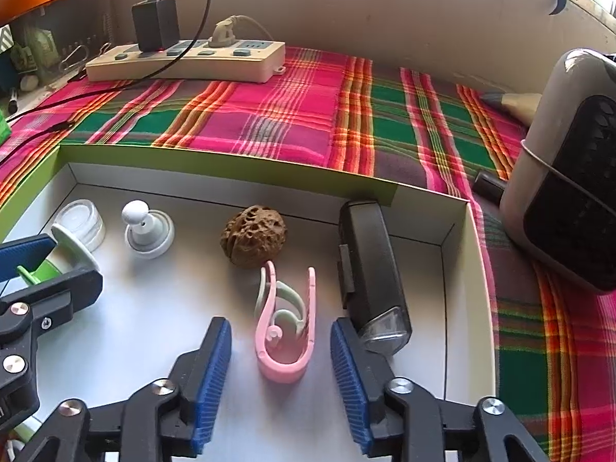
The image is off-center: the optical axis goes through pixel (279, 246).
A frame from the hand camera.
Could you estimate the x, y, z coordinates of the brown wrinkled walnut relative to the camera? I'd like them in centimeters, and the axes are x right, y up, z backward.
=> -1.0, 0.4, -13.0
With the camera at the origin and axes x right, y up, z backward, what are the coordinates of the pink-and-mint clip in centimeters?
=> 0.2, -3.8, -11.1
